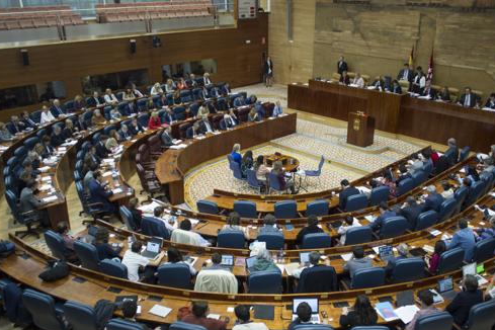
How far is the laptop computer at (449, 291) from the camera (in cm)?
652.7
